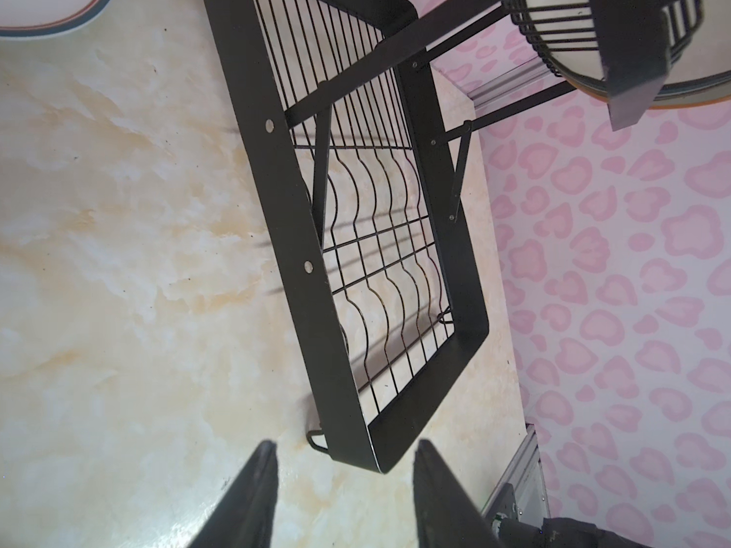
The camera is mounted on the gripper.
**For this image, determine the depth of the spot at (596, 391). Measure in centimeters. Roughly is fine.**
73 centimeters

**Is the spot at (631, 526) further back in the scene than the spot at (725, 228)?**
yes

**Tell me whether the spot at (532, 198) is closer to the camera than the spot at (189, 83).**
no

